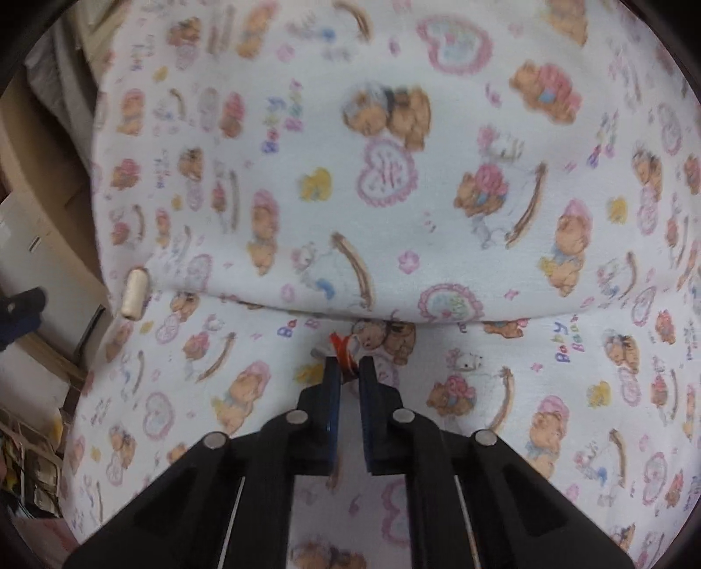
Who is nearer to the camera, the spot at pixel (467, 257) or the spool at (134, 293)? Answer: the spot at pixel (467, 257)
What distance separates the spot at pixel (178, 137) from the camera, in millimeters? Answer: That's 162 mm.
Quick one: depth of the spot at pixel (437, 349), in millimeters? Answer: Somewhere near 135 mm.
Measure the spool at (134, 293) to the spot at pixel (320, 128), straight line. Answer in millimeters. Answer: The distance is about 221 mm.
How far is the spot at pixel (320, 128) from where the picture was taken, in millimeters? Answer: Estimated at 103 mm.
